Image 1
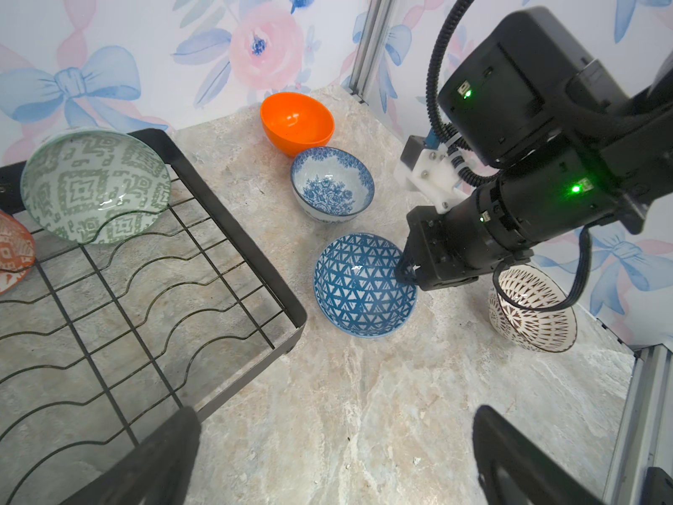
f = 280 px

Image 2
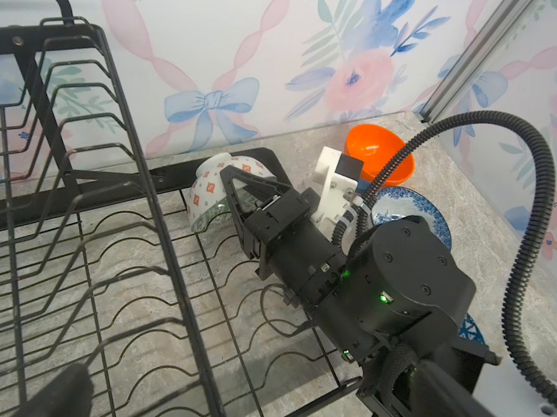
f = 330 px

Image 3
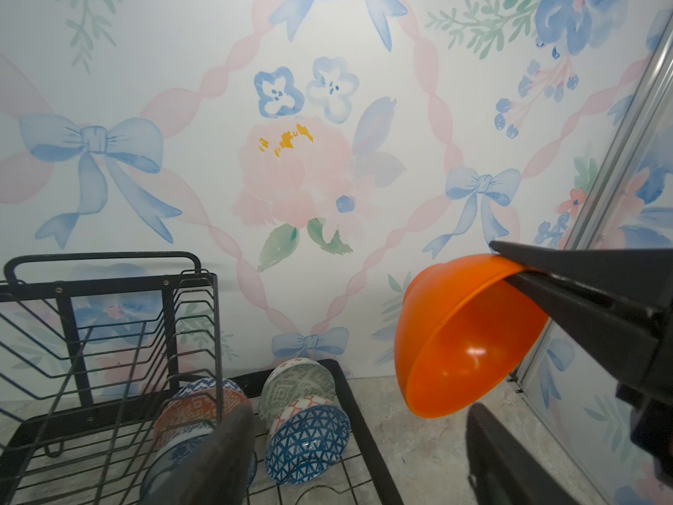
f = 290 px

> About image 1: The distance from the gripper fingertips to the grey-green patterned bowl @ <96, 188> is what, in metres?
About 0.364 m
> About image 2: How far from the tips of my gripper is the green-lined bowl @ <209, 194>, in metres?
About 0.265 m
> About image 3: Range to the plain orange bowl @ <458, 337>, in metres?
About 0.216 m
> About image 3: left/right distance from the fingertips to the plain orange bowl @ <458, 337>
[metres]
Right: 0.076 m
